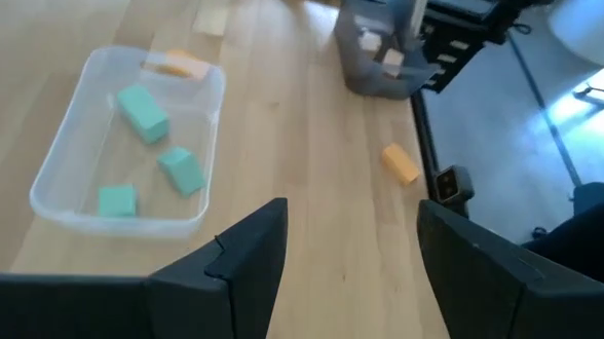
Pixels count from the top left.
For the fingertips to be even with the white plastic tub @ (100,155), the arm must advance ten inches.
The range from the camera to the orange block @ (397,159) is twenty inches.
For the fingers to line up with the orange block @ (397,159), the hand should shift four inches to the right.
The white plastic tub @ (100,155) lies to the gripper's left.
